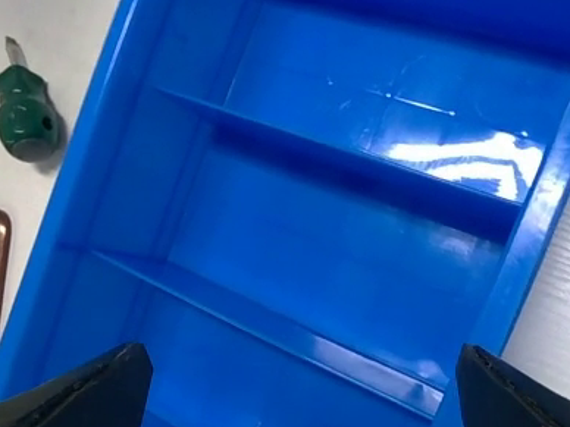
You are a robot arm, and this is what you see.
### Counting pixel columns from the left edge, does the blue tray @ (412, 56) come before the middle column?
No

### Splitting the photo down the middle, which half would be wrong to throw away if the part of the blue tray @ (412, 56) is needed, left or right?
Right

